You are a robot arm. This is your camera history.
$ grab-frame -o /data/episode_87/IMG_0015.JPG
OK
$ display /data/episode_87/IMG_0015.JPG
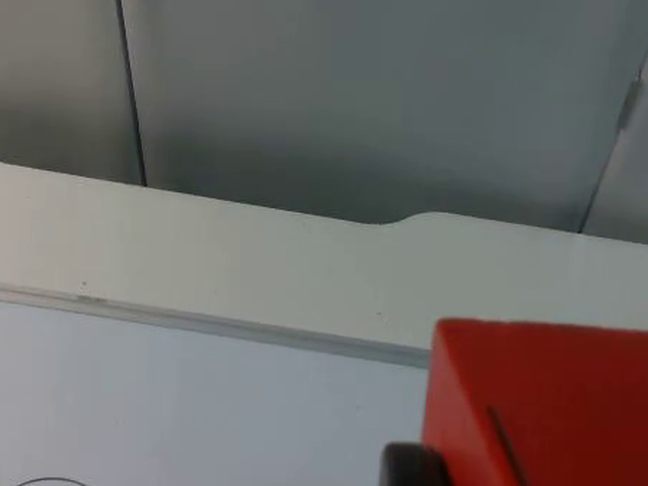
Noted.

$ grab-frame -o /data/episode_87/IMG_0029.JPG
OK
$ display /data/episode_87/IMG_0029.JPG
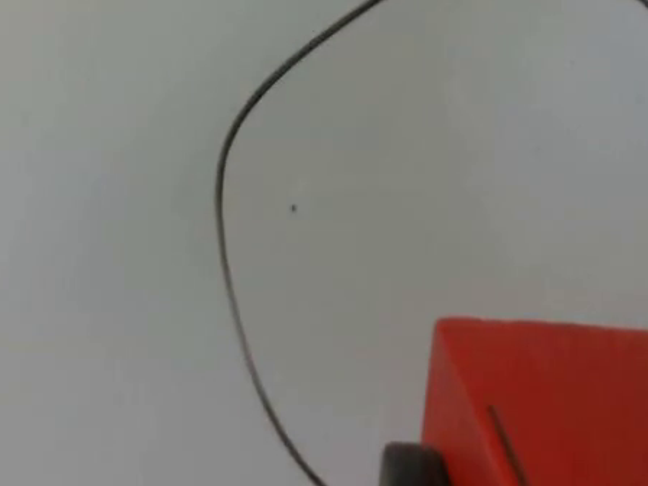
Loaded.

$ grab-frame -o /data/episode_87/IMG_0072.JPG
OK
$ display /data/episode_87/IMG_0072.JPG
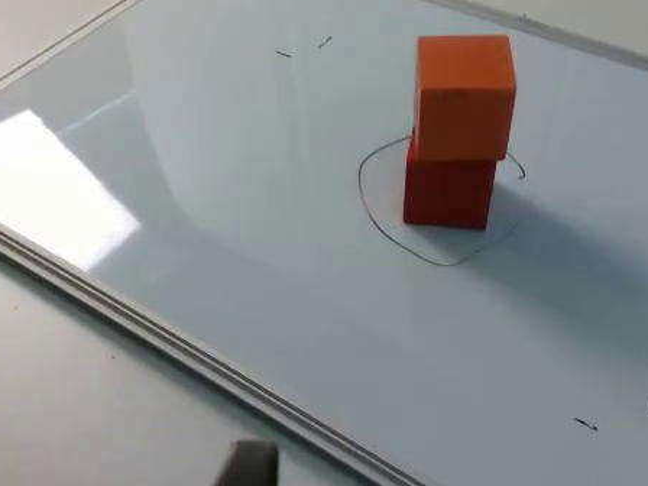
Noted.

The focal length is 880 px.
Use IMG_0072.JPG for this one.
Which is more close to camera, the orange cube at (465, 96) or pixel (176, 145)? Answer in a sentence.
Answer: The orange cube at (465, 96) sits closer.
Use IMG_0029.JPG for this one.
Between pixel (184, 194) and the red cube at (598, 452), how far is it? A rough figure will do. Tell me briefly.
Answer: 107 mm or so.
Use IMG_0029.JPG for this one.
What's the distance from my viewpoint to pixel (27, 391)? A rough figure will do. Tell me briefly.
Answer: Approximately 176 mm.
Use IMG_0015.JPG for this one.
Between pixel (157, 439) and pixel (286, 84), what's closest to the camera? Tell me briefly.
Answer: Looks like pixel (157, 439).
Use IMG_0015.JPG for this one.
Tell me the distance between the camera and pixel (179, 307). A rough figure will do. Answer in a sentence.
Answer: I'd say 659 mm.
